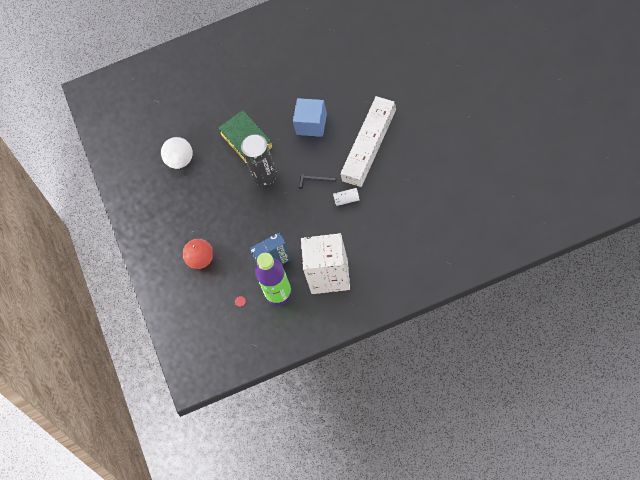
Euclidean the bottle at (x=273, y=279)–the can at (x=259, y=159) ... 27 centimetres.
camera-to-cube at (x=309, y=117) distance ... 247 centimetres.
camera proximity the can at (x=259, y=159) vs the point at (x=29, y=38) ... The can at (x=259, y=159).
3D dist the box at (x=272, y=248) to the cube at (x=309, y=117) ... 32 centimetres.
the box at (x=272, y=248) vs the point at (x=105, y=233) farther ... The point at (x=105, y=233).
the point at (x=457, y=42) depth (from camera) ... 257 centimetres.
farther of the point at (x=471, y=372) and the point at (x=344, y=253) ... The point at (x=471, y=372).
